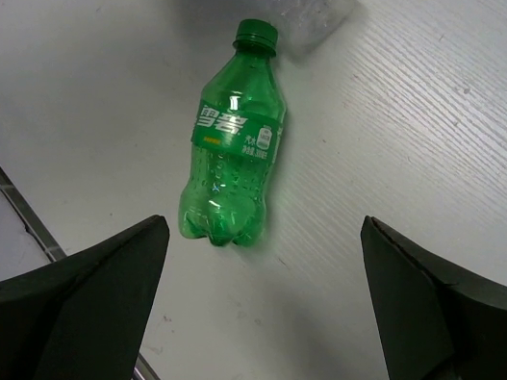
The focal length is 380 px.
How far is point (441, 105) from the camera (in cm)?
25.4
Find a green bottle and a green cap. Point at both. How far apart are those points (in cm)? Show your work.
Green bottle: pixel (238, 124), depth: about 24.6 cm
Green cap: pixel (255, 31), depth: about 26.5 cm
Gap in the image plane: about 7.0 cm
Depth gap = 26.5 - 24.6 = 1.9 cm
Distance = sqrt(gap in the image plane^2 + depth gap^2) = sqrt(7.0^2 + 1.9^2) = 7.3 cm
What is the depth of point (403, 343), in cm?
10.3
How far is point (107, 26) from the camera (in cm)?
36.2
